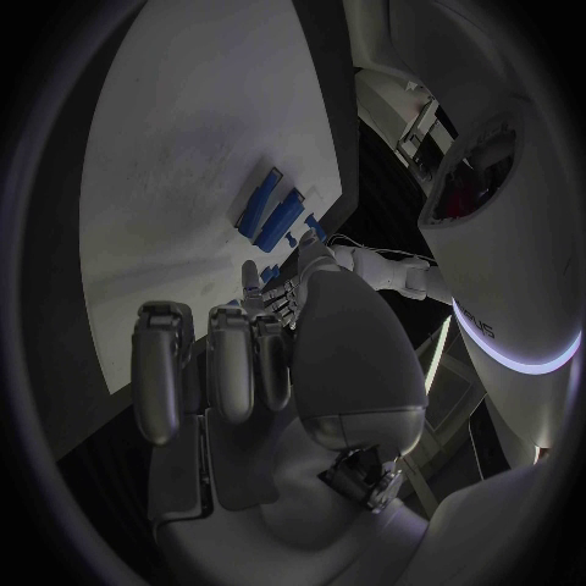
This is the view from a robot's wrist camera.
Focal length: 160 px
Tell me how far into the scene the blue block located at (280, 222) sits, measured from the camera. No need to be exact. The blue block located at (280, 222) has a depth from the camera of 16 centimeters.
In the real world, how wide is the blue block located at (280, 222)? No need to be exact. In reality, the blue block located at (280, 222) is 2 centimeters wide.
